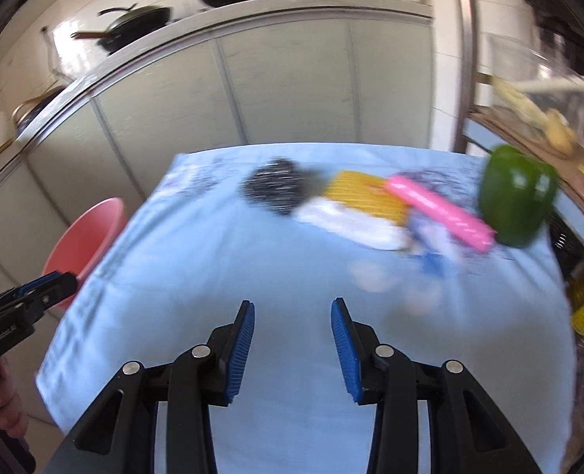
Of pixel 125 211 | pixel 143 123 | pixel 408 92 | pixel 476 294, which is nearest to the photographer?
pixel 476 294

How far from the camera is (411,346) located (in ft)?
0.429

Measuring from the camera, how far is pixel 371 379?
66mm

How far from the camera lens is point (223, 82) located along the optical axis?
560mm

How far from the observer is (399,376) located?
6.2cm

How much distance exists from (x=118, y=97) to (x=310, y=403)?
0.797 meters

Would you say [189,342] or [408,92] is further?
[408,92]

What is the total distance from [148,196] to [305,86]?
62.8 cm

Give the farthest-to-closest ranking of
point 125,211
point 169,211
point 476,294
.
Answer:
point 125,211, point 169,211, point 476,294

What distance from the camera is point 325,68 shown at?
60.2cm

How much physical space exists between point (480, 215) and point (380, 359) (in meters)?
0.201

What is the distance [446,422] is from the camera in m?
0.043

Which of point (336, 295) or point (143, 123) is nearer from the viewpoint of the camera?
point (336, 295)

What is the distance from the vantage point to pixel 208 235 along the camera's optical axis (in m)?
0.235

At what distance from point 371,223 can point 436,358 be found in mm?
116

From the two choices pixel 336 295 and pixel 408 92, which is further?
pixel 408 92

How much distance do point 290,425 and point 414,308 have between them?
0.112 m

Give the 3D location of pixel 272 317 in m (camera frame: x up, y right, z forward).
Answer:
(-0.057, -0.013, 0.164)

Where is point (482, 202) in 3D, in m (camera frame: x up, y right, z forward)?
(0.035, 0.182, 0.178)

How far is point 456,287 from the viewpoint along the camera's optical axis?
150mm

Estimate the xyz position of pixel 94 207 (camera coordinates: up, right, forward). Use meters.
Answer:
(0.059, -0.373, 0.343)

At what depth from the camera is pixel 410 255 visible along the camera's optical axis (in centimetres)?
17.8

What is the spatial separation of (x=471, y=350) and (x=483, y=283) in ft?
0.191
